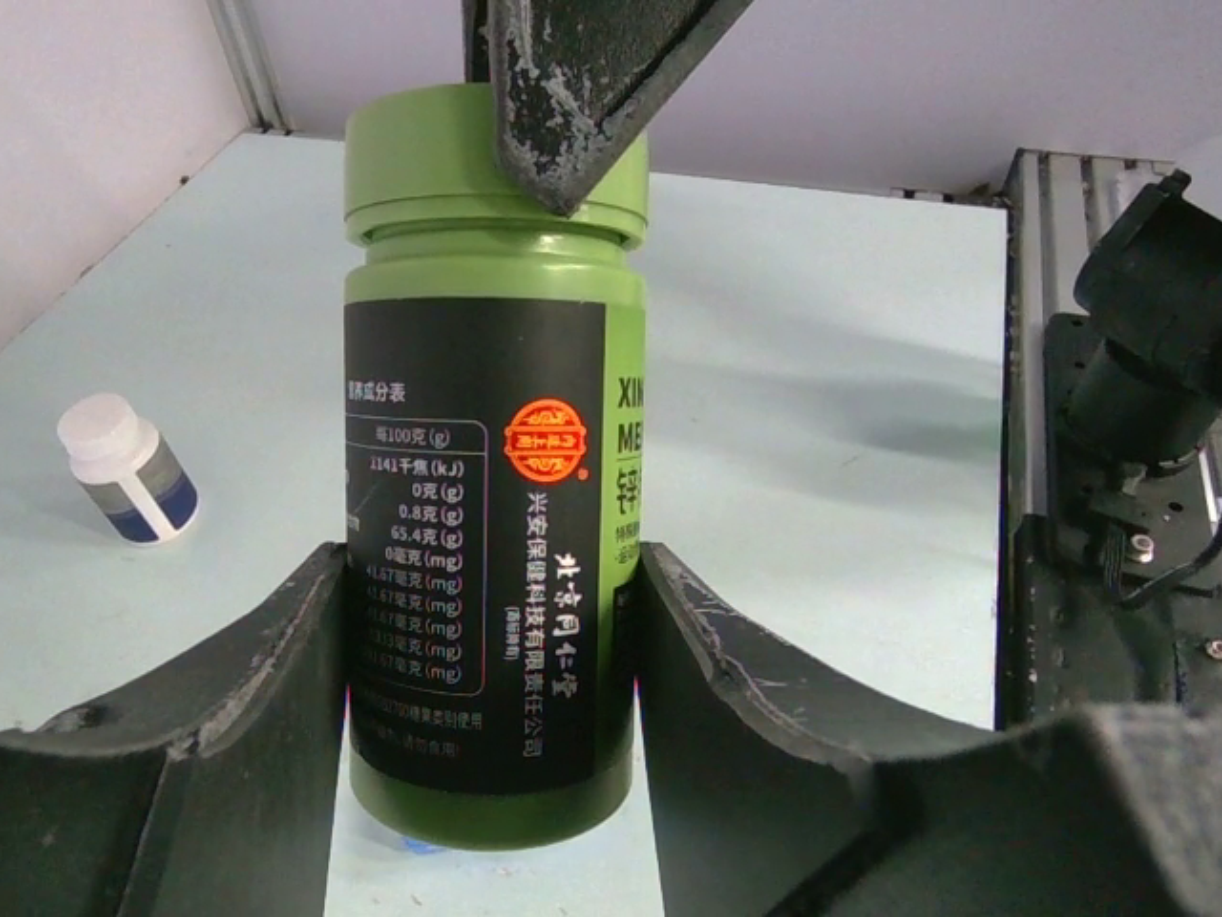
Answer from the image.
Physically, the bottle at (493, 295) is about 10 cm in length.
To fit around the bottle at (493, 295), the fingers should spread 5 cm.
